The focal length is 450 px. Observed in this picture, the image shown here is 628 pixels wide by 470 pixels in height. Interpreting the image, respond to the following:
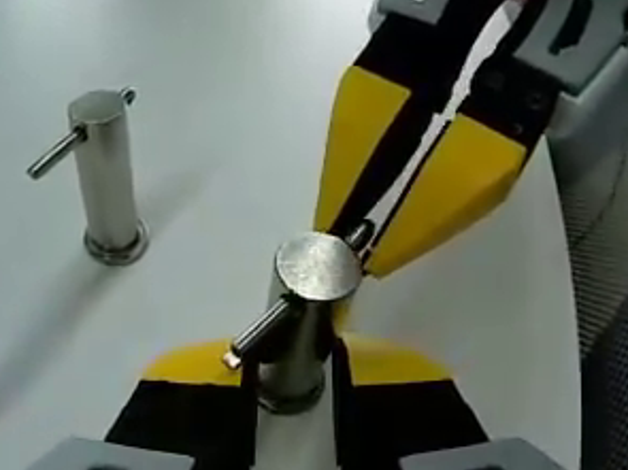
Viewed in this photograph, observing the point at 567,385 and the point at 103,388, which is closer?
the point at 103,388

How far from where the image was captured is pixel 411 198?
4.35 inches

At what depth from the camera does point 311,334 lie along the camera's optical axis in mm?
108

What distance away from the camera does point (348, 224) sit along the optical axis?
11.6cm

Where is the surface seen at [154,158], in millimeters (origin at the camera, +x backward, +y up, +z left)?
(-210, 36, 78)

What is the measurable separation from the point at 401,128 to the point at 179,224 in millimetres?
109

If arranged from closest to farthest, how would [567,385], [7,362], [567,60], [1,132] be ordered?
1. [567,60]
2. [7,362]
3. [567,385]
4. [1,132]

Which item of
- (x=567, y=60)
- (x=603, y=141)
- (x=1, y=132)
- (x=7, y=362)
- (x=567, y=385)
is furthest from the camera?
(x=603, y=141)

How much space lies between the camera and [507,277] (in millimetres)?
197

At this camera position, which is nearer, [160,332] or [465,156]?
[465,156]

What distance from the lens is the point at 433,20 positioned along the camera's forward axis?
0.378ft

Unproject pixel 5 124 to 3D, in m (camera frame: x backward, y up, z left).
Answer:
(-0.204, 0.054, 0.172)

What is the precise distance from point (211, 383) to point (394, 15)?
11.0 centimetres

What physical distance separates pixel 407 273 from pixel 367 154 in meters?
0.089

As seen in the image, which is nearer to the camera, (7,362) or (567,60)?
(567,60)

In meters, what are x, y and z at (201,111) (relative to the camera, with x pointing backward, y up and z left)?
(-0.244, 0.069, 0.064)

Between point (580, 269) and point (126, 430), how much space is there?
245 mm

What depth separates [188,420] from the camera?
0.077 m

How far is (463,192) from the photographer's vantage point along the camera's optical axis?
0.347 feet

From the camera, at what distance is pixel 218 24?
338 mm

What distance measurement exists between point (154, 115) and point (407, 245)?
18.1 centimetres

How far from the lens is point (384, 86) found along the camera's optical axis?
0.377 ft
